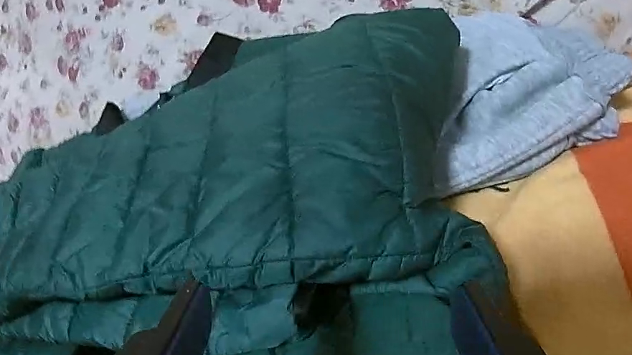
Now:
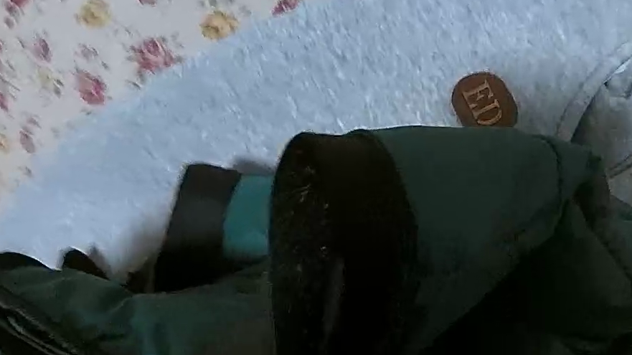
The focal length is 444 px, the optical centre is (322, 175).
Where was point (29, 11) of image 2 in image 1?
[115, 13]
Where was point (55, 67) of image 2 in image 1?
[124, 58]
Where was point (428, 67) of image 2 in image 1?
hidden
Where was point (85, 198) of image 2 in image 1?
hidden
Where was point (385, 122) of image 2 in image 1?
hidden
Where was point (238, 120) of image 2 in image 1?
hidden
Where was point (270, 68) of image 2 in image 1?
hidden
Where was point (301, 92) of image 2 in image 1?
hidden
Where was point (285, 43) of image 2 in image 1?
hidden
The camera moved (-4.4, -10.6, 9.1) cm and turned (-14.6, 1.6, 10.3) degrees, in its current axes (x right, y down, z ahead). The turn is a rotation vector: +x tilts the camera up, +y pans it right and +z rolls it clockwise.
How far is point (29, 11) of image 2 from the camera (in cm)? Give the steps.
Same point in image 1: (115, 13)
Lens distortion: too large to triangulate
Depth ~ 28.0 cm
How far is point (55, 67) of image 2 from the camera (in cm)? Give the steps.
Same point in image 1: (124, 58)
Lens distortion: too large to triangulate
Depth ~ 29.9 cm
